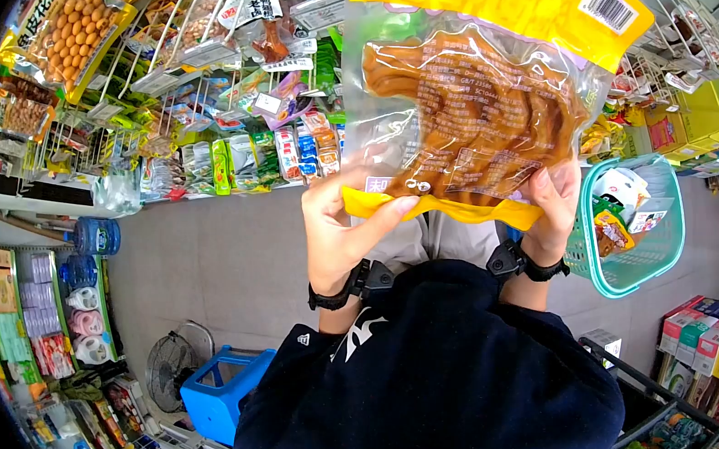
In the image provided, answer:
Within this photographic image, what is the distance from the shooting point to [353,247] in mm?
212

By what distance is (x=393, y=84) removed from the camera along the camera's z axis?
0.426ft

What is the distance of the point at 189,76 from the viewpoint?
622 millimetres

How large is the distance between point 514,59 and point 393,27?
6.6 cm

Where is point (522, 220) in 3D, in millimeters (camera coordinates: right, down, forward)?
(144, -3, 219)

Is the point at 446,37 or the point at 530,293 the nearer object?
the point at 446,37

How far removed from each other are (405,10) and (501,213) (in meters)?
0.179

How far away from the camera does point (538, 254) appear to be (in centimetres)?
25.0

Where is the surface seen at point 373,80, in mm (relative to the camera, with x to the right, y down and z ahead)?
(6, -73, 130)

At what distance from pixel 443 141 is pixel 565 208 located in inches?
4.41

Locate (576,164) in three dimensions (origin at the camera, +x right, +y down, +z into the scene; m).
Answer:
(0.164, -0.045, 0.164)

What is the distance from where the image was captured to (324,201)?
8.09 inches

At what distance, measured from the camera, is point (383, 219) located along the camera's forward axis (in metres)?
0.197

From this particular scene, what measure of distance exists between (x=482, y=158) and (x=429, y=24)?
87 mm

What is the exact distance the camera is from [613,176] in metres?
0.426

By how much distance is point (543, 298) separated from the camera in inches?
12.83

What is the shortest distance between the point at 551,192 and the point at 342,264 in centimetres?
17.0

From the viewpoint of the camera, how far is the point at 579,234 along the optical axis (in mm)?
493

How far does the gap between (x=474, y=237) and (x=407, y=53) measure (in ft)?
1.700
